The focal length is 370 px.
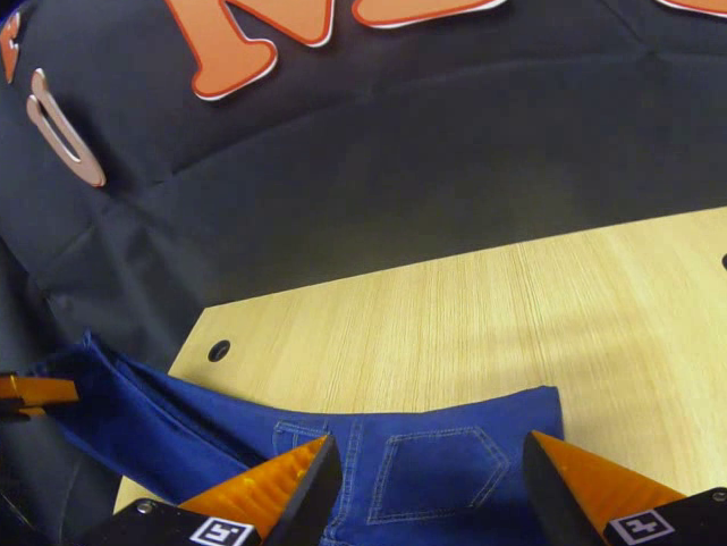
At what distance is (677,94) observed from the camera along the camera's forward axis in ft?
0.872

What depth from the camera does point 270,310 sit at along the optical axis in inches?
26.51

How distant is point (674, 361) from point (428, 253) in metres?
0.397

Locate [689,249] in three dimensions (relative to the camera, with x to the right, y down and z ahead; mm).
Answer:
(486, -50, 387)

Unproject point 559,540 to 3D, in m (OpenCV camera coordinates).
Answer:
(0.057, 0.095, 0.071)

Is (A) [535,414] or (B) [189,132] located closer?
(A) [535,414]

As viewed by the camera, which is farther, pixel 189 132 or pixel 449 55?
pixel 189 132

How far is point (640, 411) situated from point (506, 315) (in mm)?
227

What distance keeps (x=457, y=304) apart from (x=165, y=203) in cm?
50.8

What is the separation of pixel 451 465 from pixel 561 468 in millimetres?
255

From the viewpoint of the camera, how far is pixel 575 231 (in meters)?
0.488

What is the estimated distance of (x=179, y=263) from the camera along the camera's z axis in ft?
2.166

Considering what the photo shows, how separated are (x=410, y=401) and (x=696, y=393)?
0.341 meters

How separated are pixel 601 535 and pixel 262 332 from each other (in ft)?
2.059

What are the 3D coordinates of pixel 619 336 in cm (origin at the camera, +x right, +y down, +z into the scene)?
(30.5, 8.5, 35.2)

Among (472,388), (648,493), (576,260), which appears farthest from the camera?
(576,260)

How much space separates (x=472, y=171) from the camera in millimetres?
431

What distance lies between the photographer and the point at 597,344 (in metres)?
0.359

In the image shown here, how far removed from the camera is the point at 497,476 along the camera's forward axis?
0.914 ft

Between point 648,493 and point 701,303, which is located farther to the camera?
point 701,303

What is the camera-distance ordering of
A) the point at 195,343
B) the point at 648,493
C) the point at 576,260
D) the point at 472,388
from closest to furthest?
1. the point at 648,493
2. the point at 472,388
3. the point at 576,260
4. the point at 195,343

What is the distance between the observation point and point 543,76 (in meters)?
0.308

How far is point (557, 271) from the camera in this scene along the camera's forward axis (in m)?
0.472
